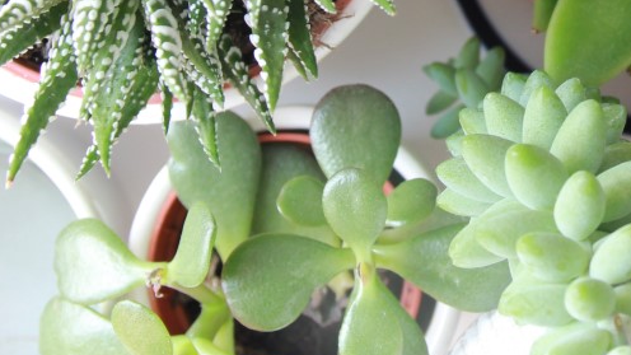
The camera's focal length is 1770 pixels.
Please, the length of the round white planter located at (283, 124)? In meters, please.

0.072

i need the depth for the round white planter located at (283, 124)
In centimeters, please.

38.6

